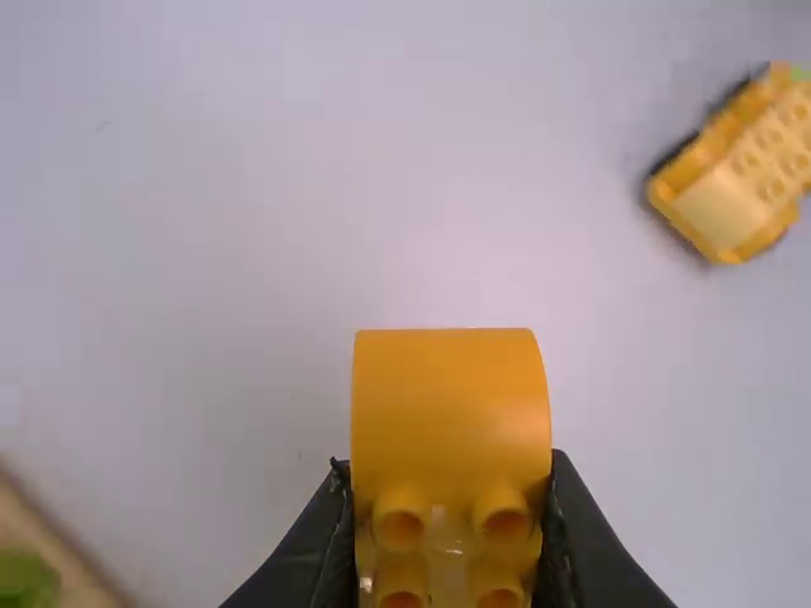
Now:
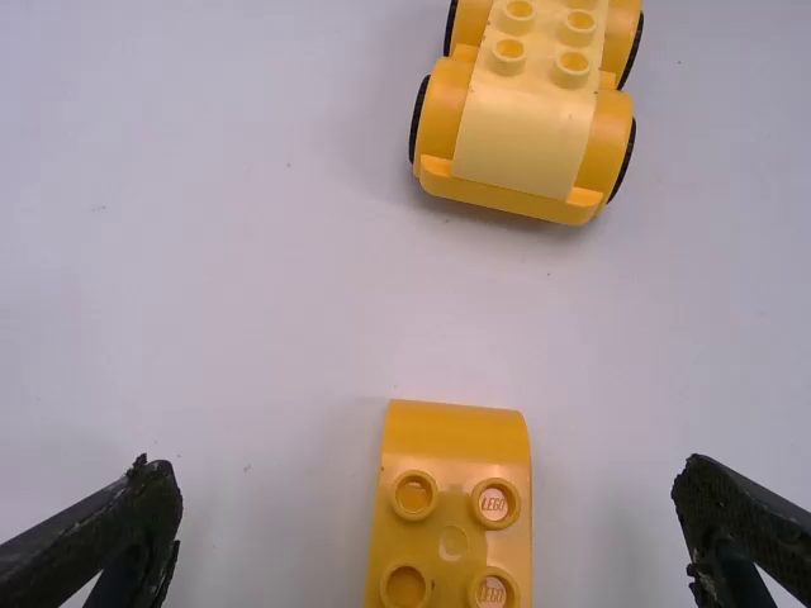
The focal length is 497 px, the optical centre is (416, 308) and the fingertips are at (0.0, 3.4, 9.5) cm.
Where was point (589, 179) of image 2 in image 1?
[739, 249]
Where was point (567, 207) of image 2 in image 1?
[715, 255]
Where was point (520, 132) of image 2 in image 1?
[721, 207]
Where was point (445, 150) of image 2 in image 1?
[677, 187]
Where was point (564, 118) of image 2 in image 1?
[750, 213]
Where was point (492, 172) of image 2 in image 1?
[692, 215]
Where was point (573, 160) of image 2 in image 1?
[740, 236]
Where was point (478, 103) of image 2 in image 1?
[712, 178]
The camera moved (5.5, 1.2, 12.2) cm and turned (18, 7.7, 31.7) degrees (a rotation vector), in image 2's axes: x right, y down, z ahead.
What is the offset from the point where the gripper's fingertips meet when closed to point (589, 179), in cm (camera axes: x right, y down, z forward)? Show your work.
Match in image 1: (739, 249)
Lens distortion: small
With the camera's turn undone = (739, 249) rotated by (-18, -7.7, -31.7) degrees = (615, 268)
Parallax in y = 268 - 179 = 89 px
Pixels from centre = 268 - 308 = -40 px
Depth = (focal length * move down - pixels from centre * move ahead) / parallax = (497 * 1.2 - (-40) * 12.2) / 89 = (596.4 - (-488)) / 89 = 1084.4 / 89 = 12.2 cm
Right of the camera = (x - centre x) * depth / focal length = (589 - 416) * 12.2 / 497 = 4.2 cm
Down from the camera = (y - centre y) * depth / focal length = (179 - 308) * 12.2 / 497 = -3.2 cm
Offset = (right, down, depth) - fingertips = (4.2, -3.2, 12.2) - (0.0, 3.4, 9.5) = (4.2, -6.6, 2.7) cm
Would the fingertips close on that exact spot? no
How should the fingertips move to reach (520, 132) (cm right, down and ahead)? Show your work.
Match in image 1: (721, 207)
Lens distortion: small
With the camera's turn undone = (721, 207) rotated by (-18, -7.7, -31.7) degrees = (579, 247)
Parallax in y = 247 - 132 = 115 px
Pixels from centre = 247 - 308 = -61 px
Depth = (focal length * move down - pixels from centre * move ahead) / parallax = (497 * 1.2 - (-61) * 12.2) / 115 = (596.4 - (-744.2)) / 115 = 1340.6 / 115 = 11.7 cm
Right of the camera = (x - centre x) * depth / focal length = (520 - 416) * 11.7 / 497 = 2.4 cm
Down from the camera = (y - centre y) * depth / focal length = (132 - 308) * 11.7 / 497 = -4.1 cm
Offset = (right, down, depth) - fingertips = (2.4, -4.1, 11.7) - (0.0, 3.4, 9.5) = (2.4, -7.5, 2.2) cm
Would the fingertips close on that exact spot? no
